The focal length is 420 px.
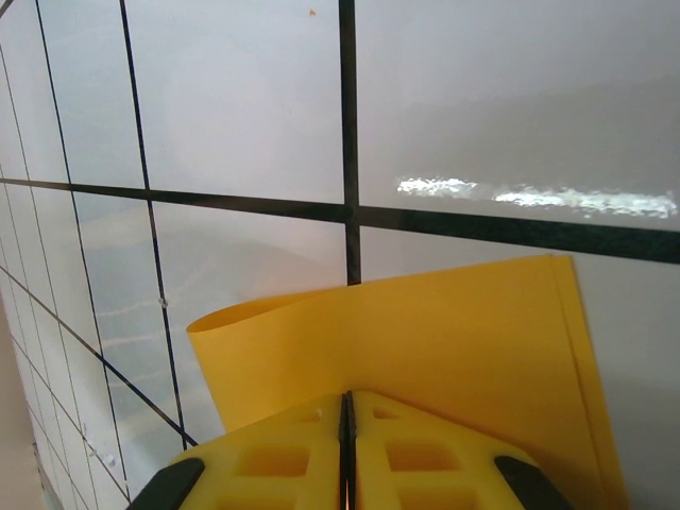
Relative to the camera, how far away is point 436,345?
7.6 cm

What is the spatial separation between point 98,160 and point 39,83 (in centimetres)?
8.4

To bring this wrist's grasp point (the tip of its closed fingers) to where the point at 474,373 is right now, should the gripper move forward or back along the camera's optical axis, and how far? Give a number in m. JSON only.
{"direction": "back", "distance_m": 0.021}

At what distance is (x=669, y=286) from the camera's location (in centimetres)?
5.0

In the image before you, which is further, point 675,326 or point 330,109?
point 330,109

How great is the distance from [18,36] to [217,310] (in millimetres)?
221

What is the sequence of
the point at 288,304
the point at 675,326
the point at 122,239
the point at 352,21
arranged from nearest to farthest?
the point at 675,326
the point at 352,21
the point at 288,304
the point at 122,239

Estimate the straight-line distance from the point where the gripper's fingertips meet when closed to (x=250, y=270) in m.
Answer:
0.046

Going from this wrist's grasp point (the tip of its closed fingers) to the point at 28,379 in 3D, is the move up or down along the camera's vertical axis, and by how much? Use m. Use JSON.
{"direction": "down", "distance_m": 0.115}

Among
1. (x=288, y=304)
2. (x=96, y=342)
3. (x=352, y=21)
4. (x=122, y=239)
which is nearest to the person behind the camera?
(x=352, y=21)

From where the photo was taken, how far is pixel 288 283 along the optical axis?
0.104 metres

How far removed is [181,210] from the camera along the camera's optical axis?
0.136m

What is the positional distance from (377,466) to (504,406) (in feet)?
0.080

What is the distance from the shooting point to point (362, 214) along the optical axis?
0.082 m

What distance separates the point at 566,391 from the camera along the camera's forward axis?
0.062 m

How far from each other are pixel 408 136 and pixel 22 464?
80.3cm

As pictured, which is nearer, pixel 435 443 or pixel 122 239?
pixel 435 443

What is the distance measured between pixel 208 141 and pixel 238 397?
0.074m

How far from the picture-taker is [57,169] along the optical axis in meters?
0.231

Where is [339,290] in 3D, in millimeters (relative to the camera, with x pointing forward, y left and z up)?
(88, 0, -7)

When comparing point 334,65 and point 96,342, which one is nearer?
point 334,65

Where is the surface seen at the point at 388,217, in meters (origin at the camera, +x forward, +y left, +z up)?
(0.078, -0.009, 0.008)

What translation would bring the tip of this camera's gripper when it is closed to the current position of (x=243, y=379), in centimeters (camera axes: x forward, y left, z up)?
(2.5, 2.9, 0.1)

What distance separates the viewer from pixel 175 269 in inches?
5.81

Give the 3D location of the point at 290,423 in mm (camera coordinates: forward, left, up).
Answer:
(74, 9, -29)

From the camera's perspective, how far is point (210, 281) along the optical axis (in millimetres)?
132
